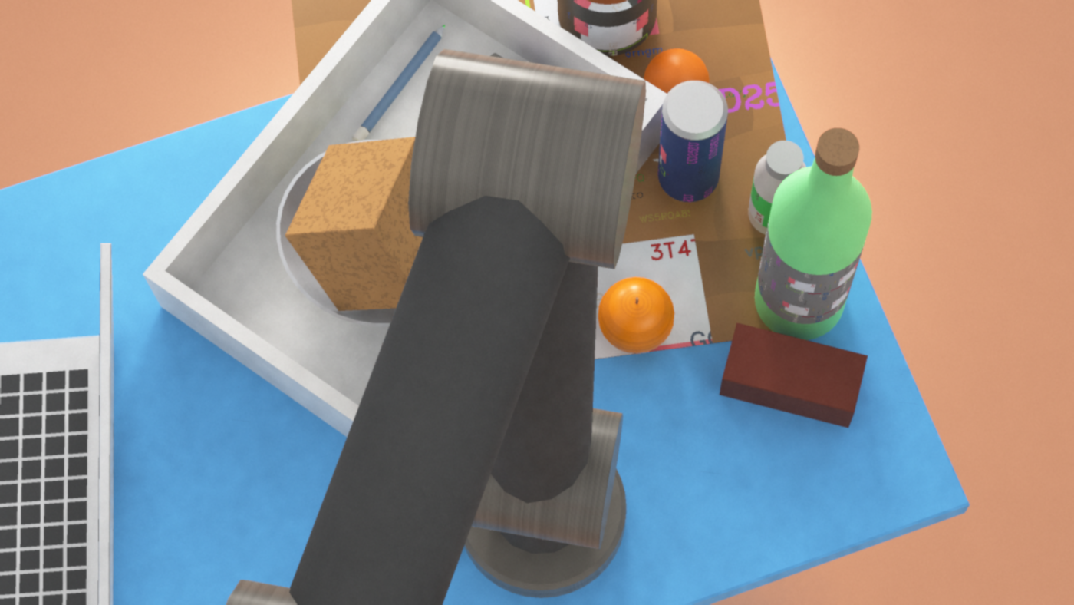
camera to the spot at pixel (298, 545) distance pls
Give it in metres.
1.69 metres
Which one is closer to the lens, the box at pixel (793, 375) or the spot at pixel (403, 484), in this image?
The spot at pixel (403, 484)
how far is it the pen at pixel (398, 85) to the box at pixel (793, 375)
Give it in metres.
0.43 metres
